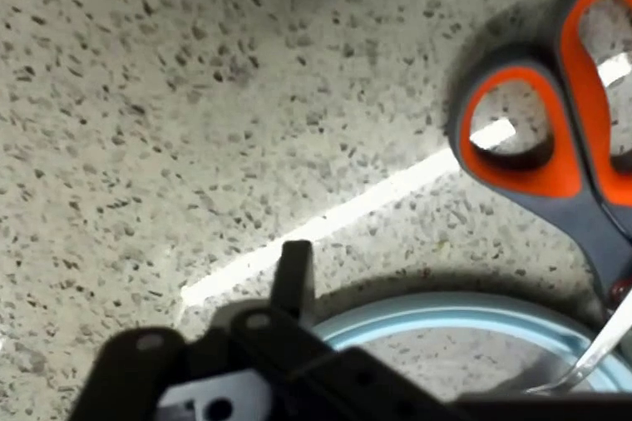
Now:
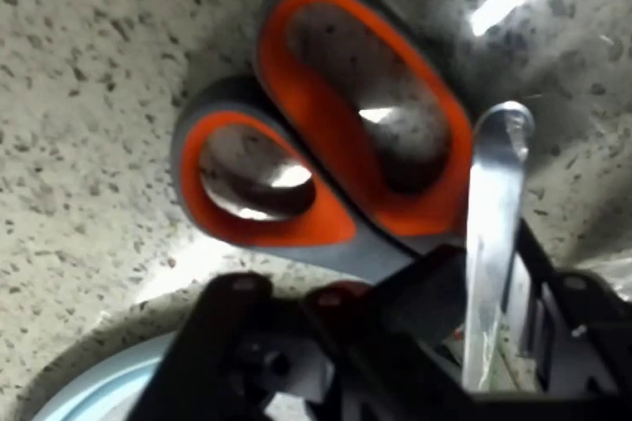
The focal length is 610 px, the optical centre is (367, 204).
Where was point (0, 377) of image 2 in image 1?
hidden
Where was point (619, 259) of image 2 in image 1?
out of view
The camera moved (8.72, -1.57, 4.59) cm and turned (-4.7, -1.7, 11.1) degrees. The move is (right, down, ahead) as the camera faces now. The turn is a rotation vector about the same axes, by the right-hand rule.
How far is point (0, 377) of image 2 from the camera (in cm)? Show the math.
Same point in image 1: hidden, so can't triangulate
Depth by eye: about 19.4 cm
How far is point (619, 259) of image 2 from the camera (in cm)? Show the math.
Same point in image 1: out of view, so can't triangulate
Depth by eye: about 19.8 cm
